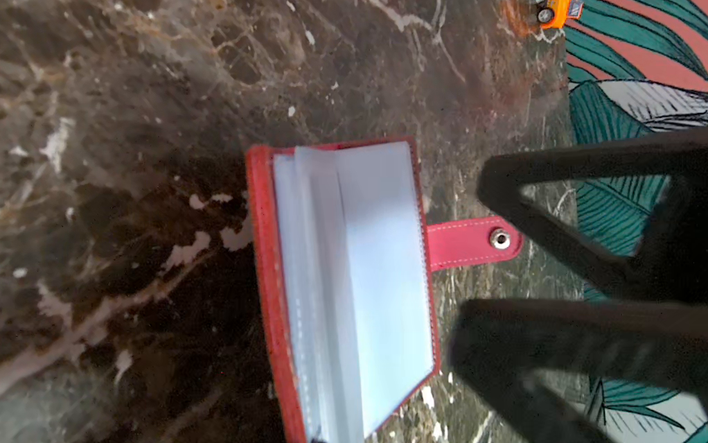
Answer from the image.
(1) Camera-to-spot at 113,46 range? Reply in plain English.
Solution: About 10.1 cm from the camera.
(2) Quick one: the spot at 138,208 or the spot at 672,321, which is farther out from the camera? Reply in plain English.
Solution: It's the spot at 138,208.
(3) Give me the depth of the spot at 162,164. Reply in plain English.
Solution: Roughly 11.1 cm from the viewpoint.
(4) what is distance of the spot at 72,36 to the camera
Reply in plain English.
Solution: About 9.3 cm from the camera.
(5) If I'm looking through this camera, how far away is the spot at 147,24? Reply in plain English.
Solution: About 10.9 cm from the camera.
